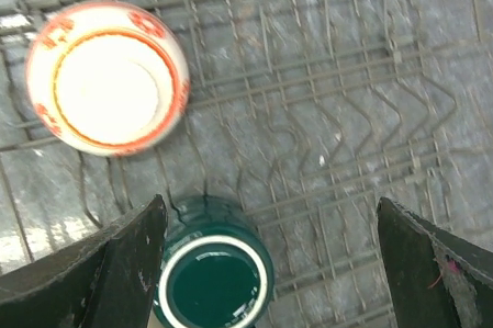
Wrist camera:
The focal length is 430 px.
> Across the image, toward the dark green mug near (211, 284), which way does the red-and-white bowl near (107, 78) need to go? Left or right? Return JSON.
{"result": "right"}
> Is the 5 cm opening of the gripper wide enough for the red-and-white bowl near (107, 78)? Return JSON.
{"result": false}
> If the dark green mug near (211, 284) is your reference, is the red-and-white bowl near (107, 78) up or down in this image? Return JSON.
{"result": "up"}
